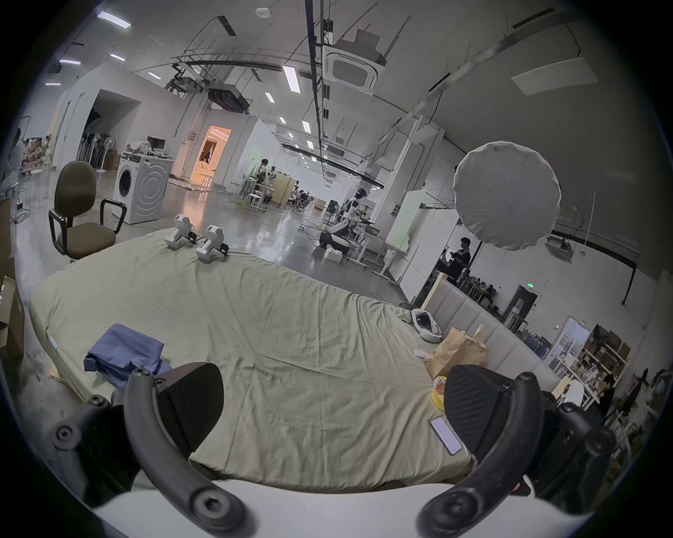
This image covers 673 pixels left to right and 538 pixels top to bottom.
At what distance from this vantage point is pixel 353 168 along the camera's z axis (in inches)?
283.04

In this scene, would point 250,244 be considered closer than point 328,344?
No

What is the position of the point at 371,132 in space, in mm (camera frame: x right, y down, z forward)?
(1354, -5354, 6522)

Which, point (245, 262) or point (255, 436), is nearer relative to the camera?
point (255, 436)

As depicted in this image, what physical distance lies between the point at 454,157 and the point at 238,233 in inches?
291.81

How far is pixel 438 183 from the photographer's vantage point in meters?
6.123

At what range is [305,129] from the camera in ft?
20.899

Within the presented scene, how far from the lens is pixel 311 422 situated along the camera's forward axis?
40.8 centimetres

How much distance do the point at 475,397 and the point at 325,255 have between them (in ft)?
12.471

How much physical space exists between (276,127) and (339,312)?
8.253 m

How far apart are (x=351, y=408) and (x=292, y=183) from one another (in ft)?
23.872

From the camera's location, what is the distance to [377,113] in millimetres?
5595

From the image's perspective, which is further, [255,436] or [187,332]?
[187,332]

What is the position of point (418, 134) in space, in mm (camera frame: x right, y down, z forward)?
(1987, -3281, 3842)

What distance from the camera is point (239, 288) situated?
824mm

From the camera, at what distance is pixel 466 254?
4137 millimetres

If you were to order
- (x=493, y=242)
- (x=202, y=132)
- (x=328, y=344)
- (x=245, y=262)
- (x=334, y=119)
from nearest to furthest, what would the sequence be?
1. (x=328, y=344)
2. (x=245, y=262)
3. (x=493, y=242)
4. (x=202, y=132)
5. (x=334, y=119)

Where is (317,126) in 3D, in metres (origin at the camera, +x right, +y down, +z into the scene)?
(-0.743, -5.532, 6.382)

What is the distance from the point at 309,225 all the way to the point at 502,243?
5474 millimetres

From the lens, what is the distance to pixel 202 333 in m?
0.503

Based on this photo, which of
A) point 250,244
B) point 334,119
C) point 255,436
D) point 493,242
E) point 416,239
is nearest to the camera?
point 255,436

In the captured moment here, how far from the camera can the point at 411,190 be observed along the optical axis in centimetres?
595.1

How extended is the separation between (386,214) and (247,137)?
5474 millimetres
